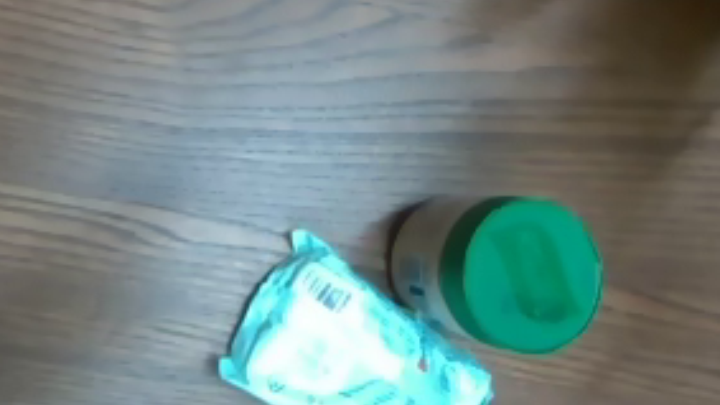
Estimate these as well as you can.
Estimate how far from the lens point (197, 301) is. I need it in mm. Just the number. 399
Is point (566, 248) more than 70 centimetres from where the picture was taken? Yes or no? no
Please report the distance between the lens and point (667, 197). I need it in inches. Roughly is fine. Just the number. 19
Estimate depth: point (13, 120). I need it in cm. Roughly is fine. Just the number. 37
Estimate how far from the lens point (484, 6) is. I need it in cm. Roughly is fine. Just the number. 45
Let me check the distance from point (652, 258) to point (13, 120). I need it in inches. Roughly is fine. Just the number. 14
